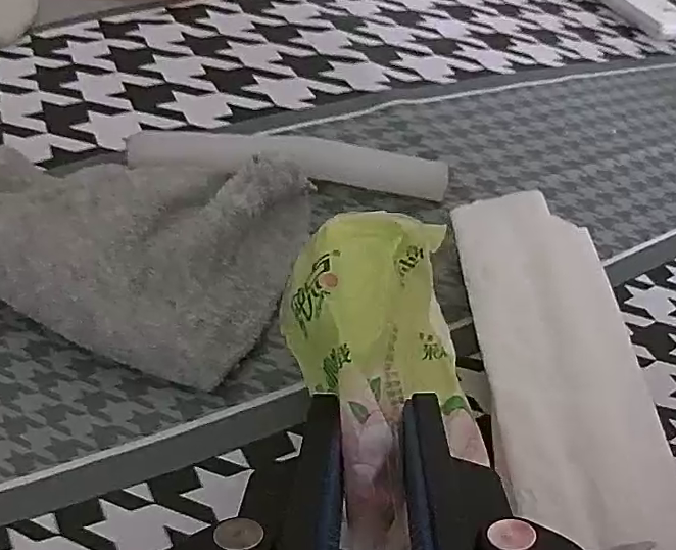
The spot at pixel (x=675, y=125) has a depth from the camera of 275mm.
Given the spot at pixel (x=6, y=465) and the spot at pixel (x=617, y=226), the farther one from the lens is the spot at pixel (x=617, y=226).
Measured from the camera, the farther of the spot at pixel (x=28, y=262) and the spot at pixel (x=258, y=260) is the spot at pixel (x=258, y=260).
